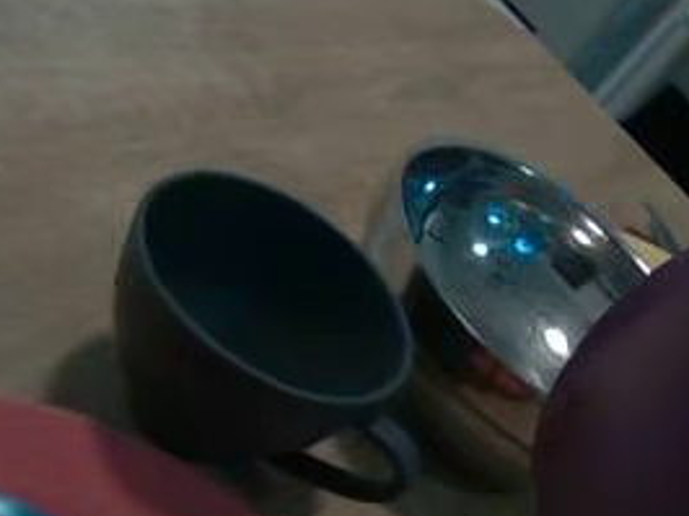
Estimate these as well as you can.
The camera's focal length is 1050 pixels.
**Question:** Turn this picture through a half turn: is the dark cup located at <211, 356> then on the left or right of it?
**Answer:** right

**Question:** Is the claim 'the dark cup located at <211, 356> is not on the left side of the photo' correct?
**Answer:** no

